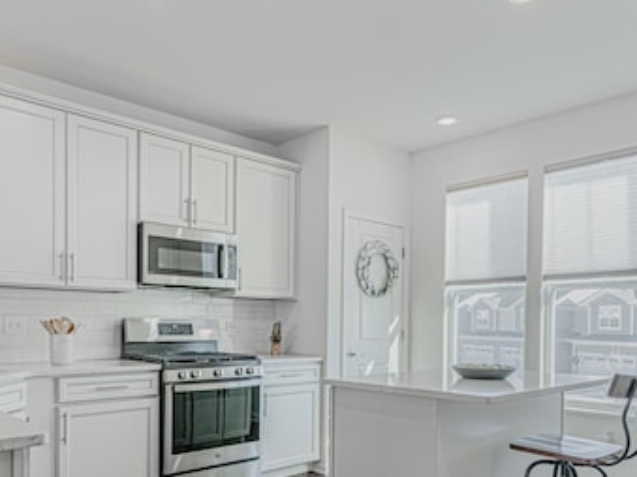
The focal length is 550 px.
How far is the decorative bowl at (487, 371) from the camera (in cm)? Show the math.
Edges: (453, 369), (515, 369)
Real span: about 29.6 cm
Apparent span = 515 - 453 = 62 px
Depth = focal length * real span / apparent span = 550 * 29.6 / 62 = 262.6 cm
